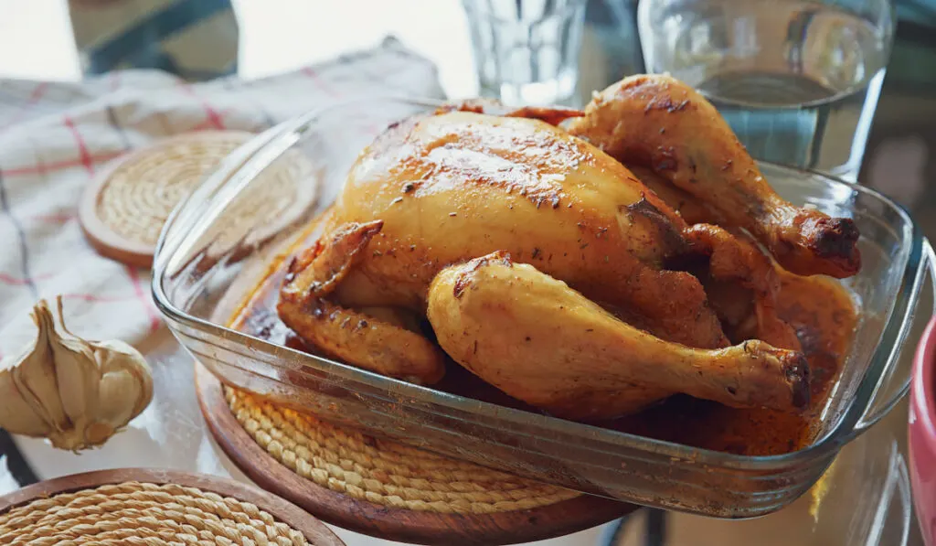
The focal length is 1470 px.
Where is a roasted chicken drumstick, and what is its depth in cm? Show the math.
Position in the image: (590, 347)
Edge pixels: (428, 311), (807, 398)
Span in the image = √((807 − 428)² + (398 − 311)²) = 389 px
Physical span ≈ 14.2 cm
Distance from the camera = focal length × physical span ÷ span in the image = 1470 × 14.2 ÷ 389 = 53.7 cm
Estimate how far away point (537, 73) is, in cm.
83.5
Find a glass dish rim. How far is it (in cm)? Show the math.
Position in the image: (488, 410)
Edge pixels: (162, 235), (903, 392)
Span in the image = √((903 − 162)² + (392 − 235)²) = 757 px
Physical span ≈ 28.3 cm
Distance from the camera = focal length × physical span ÷ span in the image = 1470 × 28.3 ÷ 757 = 55.0 cm
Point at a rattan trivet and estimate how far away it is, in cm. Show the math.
Position in the image: (170, 180)
Edge pixels: (79, 209), (313, 176)
Span in the image = √((313 − 79)² + (209 − 176)²) = 236 px
Physical span ≈ 12.4 cm
Distance from the camera = focal length × physical span ÷ span in the image = 1470 × 12.4 ÷ 236 = 77.2 cm
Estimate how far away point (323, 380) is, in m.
0.567
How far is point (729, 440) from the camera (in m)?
0.571
